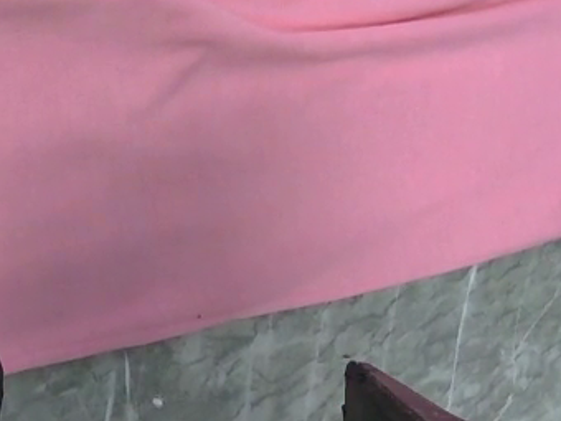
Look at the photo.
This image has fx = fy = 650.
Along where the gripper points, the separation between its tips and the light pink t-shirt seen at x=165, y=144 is 0.099 m.
